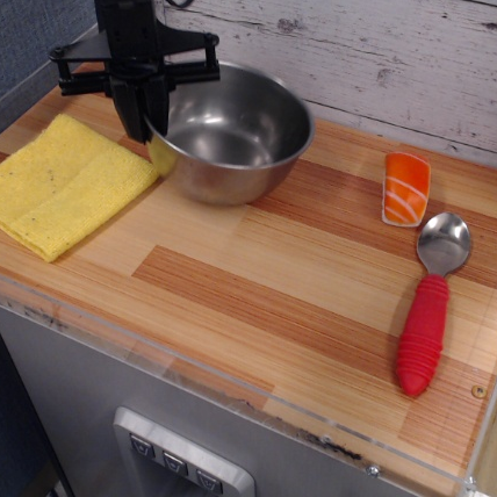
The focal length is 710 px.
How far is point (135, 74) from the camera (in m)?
0.443
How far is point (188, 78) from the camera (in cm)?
45.1
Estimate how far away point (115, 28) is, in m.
0.412
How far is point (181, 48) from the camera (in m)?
0.430
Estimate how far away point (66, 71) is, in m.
0.437
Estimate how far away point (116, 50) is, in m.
0.422
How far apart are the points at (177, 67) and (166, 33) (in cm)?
2.2
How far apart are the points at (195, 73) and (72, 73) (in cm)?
7.8
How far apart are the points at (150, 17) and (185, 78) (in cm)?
5.1
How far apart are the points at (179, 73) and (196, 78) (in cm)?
1.2
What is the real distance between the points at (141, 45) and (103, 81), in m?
0.038
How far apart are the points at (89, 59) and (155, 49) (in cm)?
4.0
